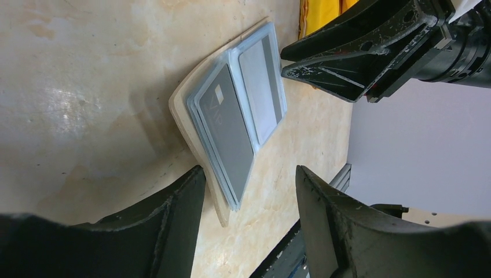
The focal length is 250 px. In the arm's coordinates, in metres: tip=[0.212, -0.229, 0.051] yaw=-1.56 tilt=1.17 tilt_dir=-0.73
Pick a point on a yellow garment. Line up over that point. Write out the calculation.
Yellow garment: pixel (319, 11)
Going straight down, the gripper lands at: (216, 166)
Gap right in the image ≈ 0.214 m
Gap up in the image ≈ 0.163 m
Image right, in the arm's axes = (cos(yaw), sin(yaw)) = (cos(-1.56), sin(-1.56)) = (0.011, -1.000)
Image up, in the arm's axes = (-sin(yaw), cos(yaw)) = (1.000, 0.011)
Move = gap right × image right + gap up × image up = 0.214 × (0.011, -1.000) + 0.163 × (1.000, 0.011) = (0.165, -0.212) m
Goal = tip + move = (0.212, -0.229) + (0.165, -0.212) = (0.377, -0.441) m
Length of the move = √(0.165² + (-0.212)²) = 0.269 m
Lined up before moving (within 0.02 m)? 0.269 ≥ 0.02, so no
